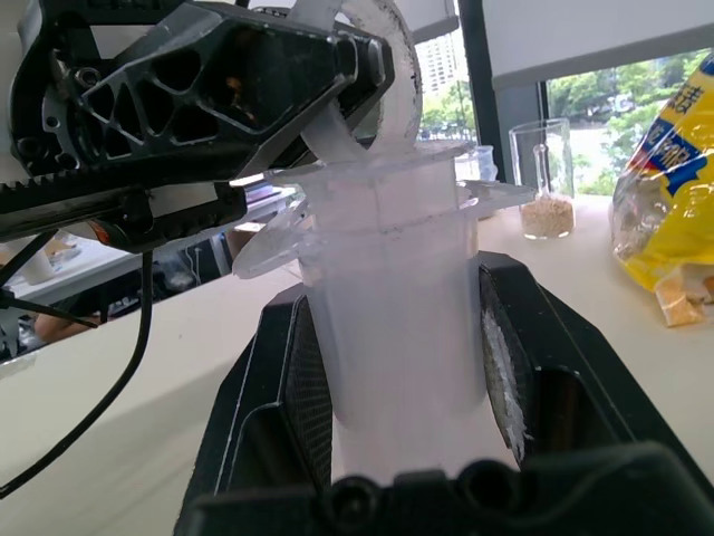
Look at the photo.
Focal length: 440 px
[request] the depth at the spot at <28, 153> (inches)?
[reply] ~4.1 in
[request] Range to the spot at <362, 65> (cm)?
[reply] ~7.5 cm
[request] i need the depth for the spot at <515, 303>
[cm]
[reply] ~7.3 cm
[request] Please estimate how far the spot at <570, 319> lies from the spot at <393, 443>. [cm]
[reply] ~4.2 cm
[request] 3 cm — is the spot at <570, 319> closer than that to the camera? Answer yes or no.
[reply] no
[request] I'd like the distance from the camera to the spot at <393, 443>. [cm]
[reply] ~8.7 cm
